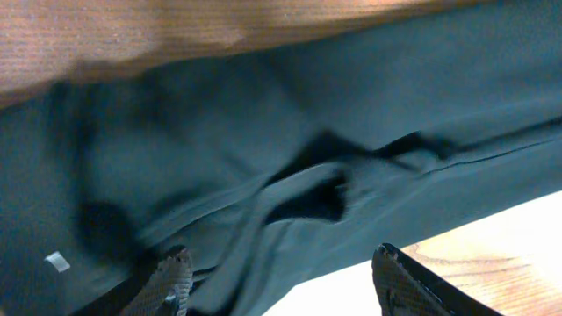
After a 6.4 centimetres push forward along its pointing axis, is the end effector still shy of the black trousers seen at (290, 167)? yep
distance left right from fingers to the black trousers seen at (290, 167) in centimetres? Answer in a sentence. I'd say 0.5 centimetres to the right.
